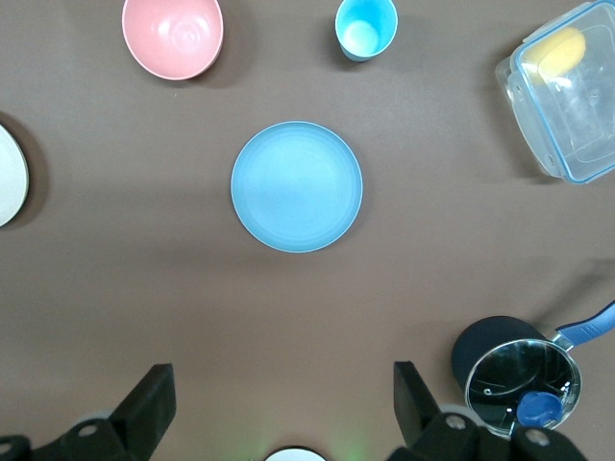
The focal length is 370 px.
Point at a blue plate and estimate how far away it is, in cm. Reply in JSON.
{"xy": [296, 187], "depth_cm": 58.2}
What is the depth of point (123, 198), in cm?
60.1
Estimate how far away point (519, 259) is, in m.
0.596
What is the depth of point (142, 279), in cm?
63.1
